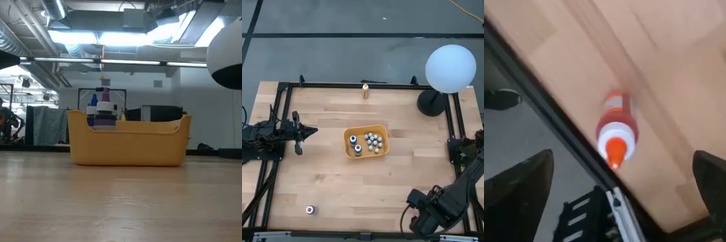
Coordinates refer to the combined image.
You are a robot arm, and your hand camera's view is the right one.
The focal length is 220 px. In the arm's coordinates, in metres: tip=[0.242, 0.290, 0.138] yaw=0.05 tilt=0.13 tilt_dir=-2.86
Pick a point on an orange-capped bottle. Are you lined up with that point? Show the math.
Orange-capped bottle: at (615, 131)
Spot straight below the gripper: (634, 89)
Error right in the image ≈ -0.010 m
Error up in the image ≈ -0.007 m
Image right, in the arm's axes = (cos(yaw), sin(yaw)) = (cos(0.05), sin(0.05)) = (0.999, 0.050)
Image up, in the arm's axes = (-sin(yaw), cos(yaw)) = (-0.050, 0.999)
Move = error right × image right + error up × image up = -0.010 × (0.999, 0.050) + (-0.007) × (-0.050, 0.999) = (-0.010, -0.007) m
Goal = tip + move = (0.242, 0.290) + (-0.010, -0.007) = (0.232, 0.283) m
Length of the move = √((-0.010)² + (-0.007)²) = 0.012 m
Lined up (within 0.02 m)? 0.012 < 0.02, so yes
